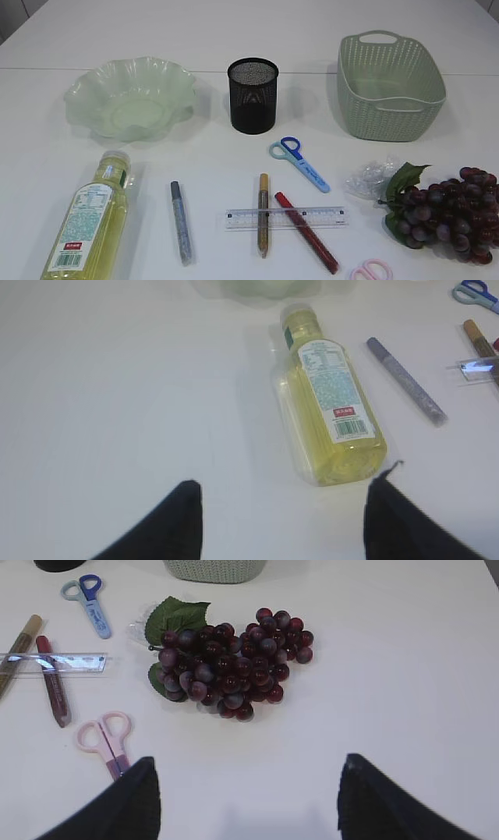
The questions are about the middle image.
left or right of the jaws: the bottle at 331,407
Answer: Right.
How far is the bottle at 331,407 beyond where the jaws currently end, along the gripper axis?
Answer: Approximately 0.237 m.
